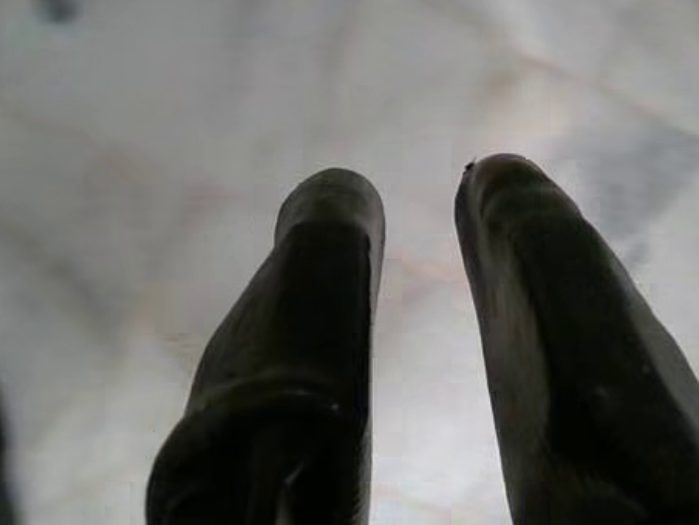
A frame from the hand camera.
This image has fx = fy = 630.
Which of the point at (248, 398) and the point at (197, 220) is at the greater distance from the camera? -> the point at (197, 220)
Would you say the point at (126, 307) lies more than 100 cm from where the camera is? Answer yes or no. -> no
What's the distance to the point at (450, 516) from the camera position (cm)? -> approx. 62.3 cm
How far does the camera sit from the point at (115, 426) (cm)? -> approx. 61.8 cm
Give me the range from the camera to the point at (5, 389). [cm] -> approx. 61.6 cm
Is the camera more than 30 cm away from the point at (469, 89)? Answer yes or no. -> yes
